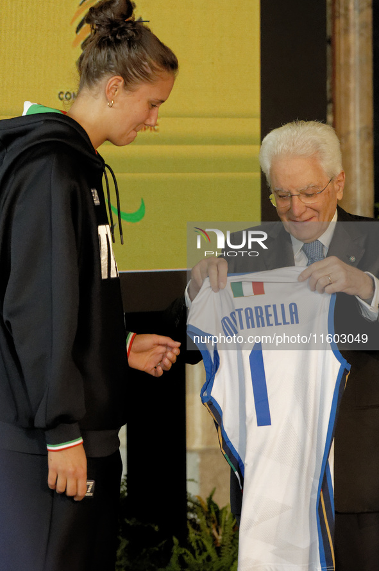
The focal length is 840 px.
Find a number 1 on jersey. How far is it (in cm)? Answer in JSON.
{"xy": [260, 386], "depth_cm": 183.8}
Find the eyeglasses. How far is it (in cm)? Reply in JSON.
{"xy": [288, 196], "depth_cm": 191.6}
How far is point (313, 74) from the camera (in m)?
2.439
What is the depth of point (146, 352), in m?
1.854
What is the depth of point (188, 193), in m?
2.355
